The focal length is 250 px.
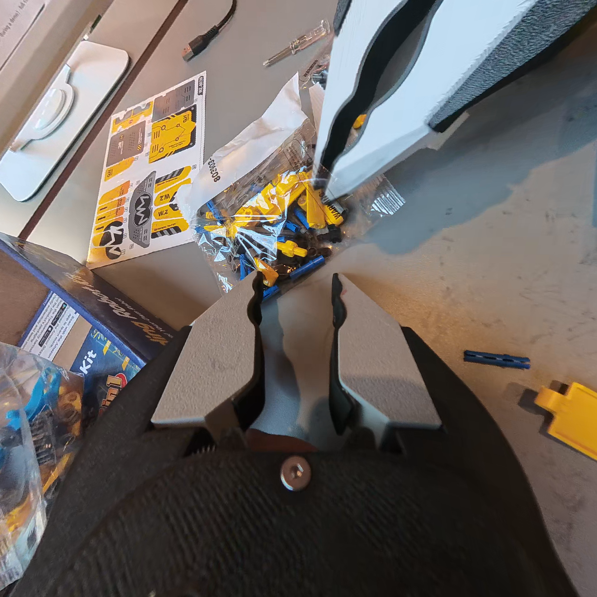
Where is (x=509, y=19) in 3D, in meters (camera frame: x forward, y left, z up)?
(0.074, -0.063, 0.083)

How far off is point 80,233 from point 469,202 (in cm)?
33.4

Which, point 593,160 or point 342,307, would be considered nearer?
point 342,307

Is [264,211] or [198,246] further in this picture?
[198,246]

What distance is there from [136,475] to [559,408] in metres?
0.143

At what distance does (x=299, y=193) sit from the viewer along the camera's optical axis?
6.04 inches

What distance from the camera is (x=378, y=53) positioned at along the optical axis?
107 mm

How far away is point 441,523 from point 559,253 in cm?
14.3

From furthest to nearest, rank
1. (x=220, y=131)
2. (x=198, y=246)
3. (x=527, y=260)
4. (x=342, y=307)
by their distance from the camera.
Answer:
(x=220, y=131) > (x=198, y=246) > (x=527, y=260) > (x=342, y=307)

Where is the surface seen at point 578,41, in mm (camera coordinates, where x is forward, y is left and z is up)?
(144, -160, 147)

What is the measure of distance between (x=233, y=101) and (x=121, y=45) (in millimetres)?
245

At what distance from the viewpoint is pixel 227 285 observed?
17.7 centimetres

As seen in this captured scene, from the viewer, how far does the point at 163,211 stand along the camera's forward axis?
0.221 m

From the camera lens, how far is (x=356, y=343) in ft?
0.281

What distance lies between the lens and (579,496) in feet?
0.328

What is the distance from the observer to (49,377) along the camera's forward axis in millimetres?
156

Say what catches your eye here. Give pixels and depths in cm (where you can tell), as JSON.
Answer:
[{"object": "sticker sheet", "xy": [148, 181], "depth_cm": 23.7}, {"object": "loose blue pin", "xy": [496, 359], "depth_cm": 11.6}, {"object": "USB cable", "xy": [206, 39]}]

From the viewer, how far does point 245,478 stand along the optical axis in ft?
0.160
